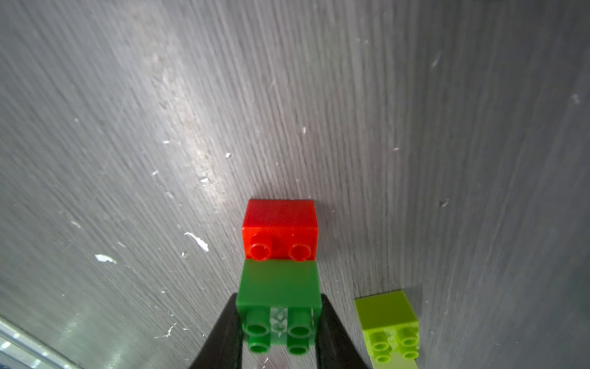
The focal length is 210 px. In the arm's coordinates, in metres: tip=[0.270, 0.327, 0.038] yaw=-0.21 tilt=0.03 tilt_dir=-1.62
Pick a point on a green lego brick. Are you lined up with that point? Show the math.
Green lego brick: at (279, 297)
Spot straight below the gripper: (286, 304)
Error right in the image: about -0.004 m
Error up in the image: about 0.017 m
Image right, in the arm's axes = (cos(yaw), sin(yaw)) = (cos(-0.21), sin(-0.21)) = (0.978, -0.208)
Image up, in the arm's axes = (-sin(yaw), cos(yaw)) = (0.208, 0.978)
Move = error right * image right + error up * image up = -0.004 * (0.978, -0.208) + 0.017 * (0.208, 0.978) = (0.000, 0.017) m
Goal = tip + move = (0.270, 0.327) + (0.000, 0.017) = (0.270, 0.344) m
Length of the move = sqrt(0.000^2 + 0.017^2) = 0.017 m
Lined up (within 0.02 m)? 0.017 < 0.02, so yes
